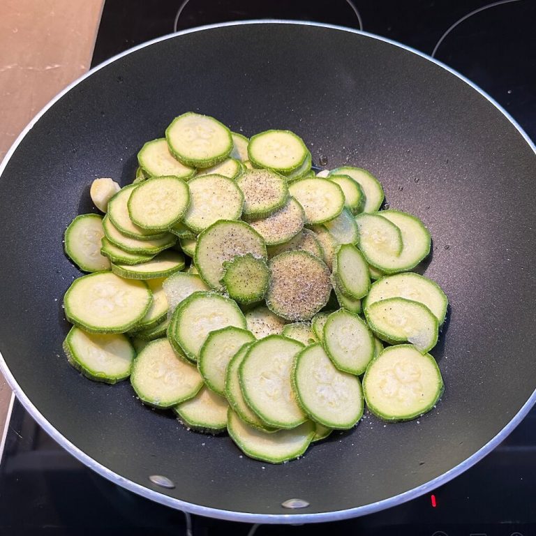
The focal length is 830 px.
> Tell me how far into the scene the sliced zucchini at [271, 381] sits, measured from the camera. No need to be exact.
about 438 mm
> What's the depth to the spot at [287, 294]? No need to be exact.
about 472 mm
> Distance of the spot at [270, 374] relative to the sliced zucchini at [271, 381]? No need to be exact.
about 4 mm
